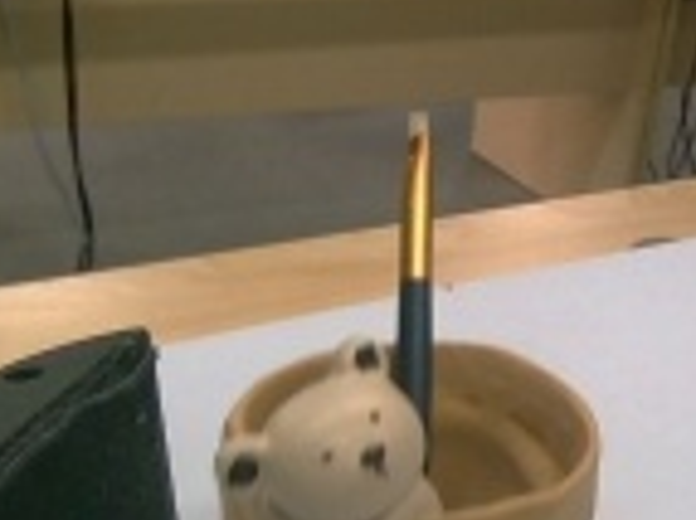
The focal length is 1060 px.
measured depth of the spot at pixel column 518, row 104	2293 mm
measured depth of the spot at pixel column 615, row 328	414 mm
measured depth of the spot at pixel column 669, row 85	1902 mm
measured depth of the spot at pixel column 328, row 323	409 mm
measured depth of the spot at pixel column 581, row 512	210 mm
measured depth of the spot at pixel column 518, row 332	409 mm
